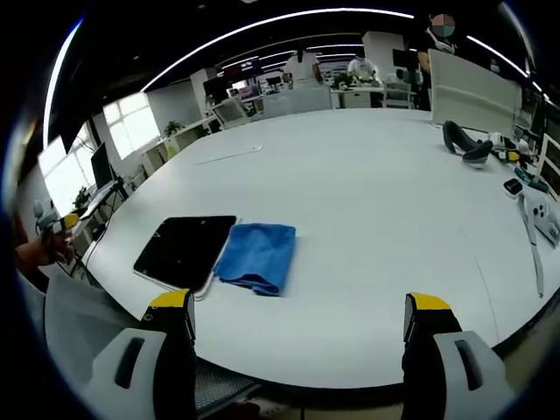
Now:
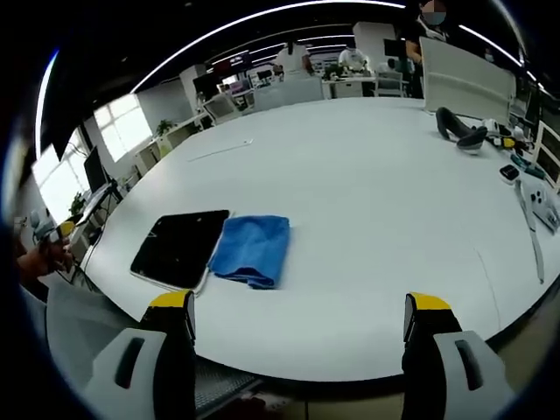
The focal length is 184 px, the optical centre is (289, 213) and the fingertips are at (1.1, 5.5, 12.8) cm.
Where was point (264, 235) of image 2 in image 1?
[270, 243]
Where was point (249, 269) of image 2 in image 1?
[255, 275]
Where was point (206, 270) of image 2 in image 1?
[211, 274]
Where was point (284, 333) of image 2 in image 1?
[286, 339]
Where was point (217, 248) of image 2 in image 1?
[223, 253]
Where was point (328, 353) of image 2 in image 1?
[328, 359]
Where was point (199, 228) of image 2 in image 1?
[204, 232]
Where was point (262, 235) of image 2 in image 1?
[268, 244]
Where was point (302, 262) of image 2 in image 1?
[306, 271]
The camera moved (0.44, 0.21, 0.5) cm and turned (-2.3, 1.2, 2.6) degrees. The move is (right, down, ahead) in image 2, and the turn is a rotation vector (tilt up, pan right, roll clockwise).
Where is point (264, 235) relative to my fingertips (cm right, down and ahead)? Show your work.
Same point in image 1: (270, 243)
Lens distortion: small
Corrected for the turn = (270, 243) rotated by (2.3, -1.2, -2.6) degrees = (267, 236)
Disparity in x = 267 - 264 = 3 px, too small to triangulate
Depth ≈ 23.6 cm
Right of the camera ≈ -3.4 cm
Down from the camera ≈ 2.9 cm
From the fingertips = (right, down, depth) - fingertips = (-3.4, 2.9, 23.6) - (1.1, 5.5, 12.8) = (-4.5, -2.6, 10.8) cm
Would closing now pinch that exact spot? no
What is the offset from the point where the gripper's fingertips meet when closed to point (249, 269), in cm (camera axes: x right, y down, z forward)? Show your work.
Same point in image 1: (255, 275)
Lens distortion: small
Corrected for the turn = (255, 275) rotated by (2.3, -1.2, -2.6) degrees = (254, 269)
Disparity in x = 254 - 249 = 5 px, too small to triangulate
Depth ≈ 19.7 cm
Right of the camera ≈ -4.5 cm
Down from the camera ≈ 6.3 cm
From the fingertips = (right, down, depth) - fingertips = (-4.5, 6.3, 19.7) - (1.1, 5.5, 12.8) = (-5.6, 0.8, 6.9) cm
Would closing now pinch that exact spot? no
